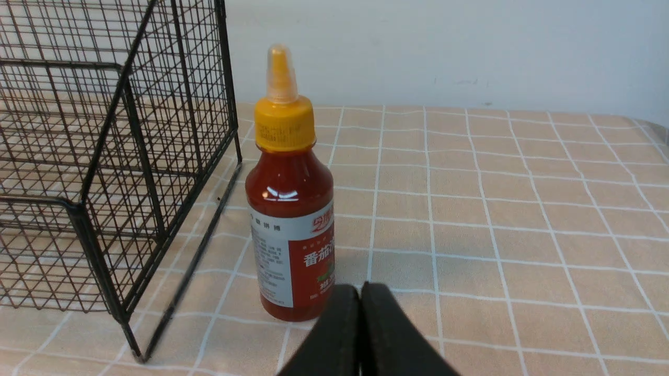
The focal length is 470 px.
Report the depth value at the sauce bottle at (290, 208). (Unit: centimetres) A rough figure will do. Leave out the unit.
27

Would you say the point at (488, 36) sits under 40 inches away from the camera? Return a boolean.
true

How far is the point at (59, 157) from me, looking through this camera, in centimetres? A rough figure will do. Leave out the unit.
50

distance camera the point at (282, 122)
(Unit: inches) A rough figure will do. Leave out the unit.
10

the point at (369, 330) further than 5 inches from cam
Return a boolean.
false

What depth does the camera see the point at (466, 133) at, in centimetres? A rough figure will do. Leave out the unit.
55

